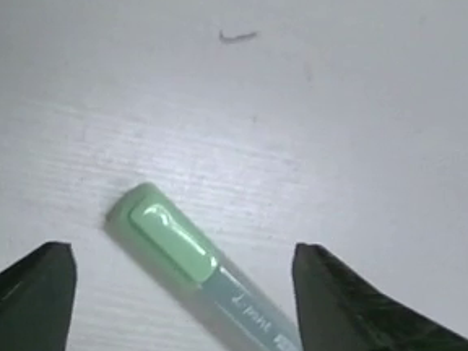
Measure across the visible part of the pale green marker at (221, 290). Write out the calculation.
Real span ≈ 2.4 cm
Edge pixels: (200, 312), (240, 272)
Span in the image = sqrt((240 - 200)^2 + (312 - 272)^2) = 57 px
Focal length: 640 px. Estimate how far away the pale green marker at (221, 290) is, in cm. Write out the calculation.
Distance = focal length * real span / span in the image = 640 * 2.4 / 57 = 26.9 cm
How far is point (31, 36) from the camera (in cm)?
25.8
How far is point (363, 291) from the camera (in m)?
0.110
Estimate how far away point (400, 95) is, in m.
0.319
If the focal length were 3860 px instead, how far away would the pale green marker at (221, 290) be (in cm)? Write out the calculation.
Distance = focal length * real span / span in the image = 3860 * 2.4 / 57 = 162.5 cm
